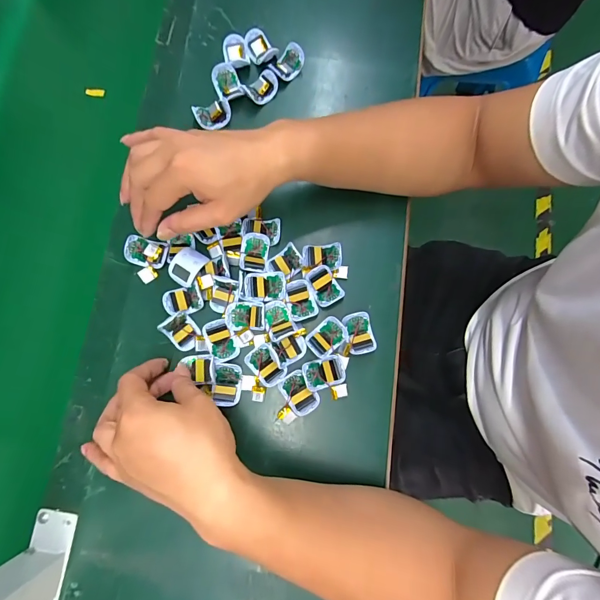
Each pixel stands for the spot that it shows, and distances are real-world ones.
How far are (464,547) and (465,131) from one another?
1.248 feet

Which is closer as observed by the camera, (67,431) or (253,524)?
(253,524)

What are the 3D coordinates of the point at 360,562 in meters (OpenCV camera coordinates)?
(0.046, 0.199, 0.270)

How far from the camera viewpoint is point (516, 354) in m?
0.369

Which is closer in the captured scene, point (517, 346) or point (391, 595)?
point (391, 595)

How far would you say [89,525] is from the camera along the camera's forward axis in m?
0.345

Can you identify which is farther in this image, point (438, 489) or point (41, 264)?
point (41, 264)

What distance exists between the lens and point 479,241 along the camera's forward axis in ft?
1.846

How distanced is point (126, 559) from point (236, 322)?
24.6 centimetres

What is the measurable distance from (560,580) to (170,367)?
357mm

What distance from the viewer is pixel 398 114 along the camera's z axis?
13.78 inches

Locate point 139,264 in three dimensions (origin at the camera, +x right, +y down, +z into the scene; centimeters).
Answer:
(-17.5, -3.9, 39.0)

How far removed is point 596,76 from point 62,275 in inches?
28.21

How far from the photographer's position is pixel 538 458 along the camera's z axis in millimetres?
330

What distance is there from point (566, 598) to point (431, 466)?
0.259m

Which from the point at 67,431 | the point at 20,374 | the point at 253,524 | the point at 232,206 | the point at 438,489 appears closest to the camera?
the point at 253,524

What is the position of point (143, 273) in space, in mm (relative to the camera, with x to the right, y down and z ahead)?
(-171, -28, 389)

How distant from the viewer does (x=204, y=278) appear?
381 mm

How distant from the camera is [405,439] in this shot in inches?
19.30

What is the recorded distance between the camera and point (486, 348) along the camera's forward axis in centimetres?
42.2

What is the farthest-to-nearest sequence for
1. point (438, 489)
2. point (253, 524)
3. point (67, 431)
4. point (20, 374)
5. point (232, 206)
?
point (20, 374) > point (438, 489) > point (67, 431) > point (232, 206) > point (253, 524)

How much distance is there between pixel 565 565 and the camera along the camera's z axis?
0.818 feet

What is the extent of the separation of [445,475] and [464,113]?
443mm
